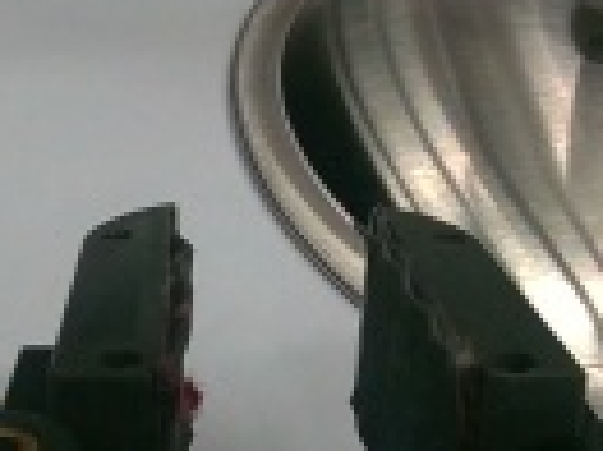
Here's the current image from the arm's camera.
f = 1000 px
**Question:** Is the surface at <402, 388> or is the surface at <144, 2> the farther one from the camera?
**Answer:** the surface at <144, 2>

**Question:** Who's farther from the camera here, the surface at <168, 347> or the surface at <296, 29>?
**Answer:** the surface at <296, 29>

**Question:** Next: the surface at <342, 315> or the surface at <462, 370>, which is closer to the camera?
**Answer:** the surface at <462, 370>

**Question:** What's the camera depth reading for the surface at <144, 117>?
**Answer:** approx. 18.0 centimetres

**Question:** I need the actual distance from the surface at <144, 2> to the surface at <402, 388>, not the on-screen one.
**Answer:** approx. 13.6 centimetres

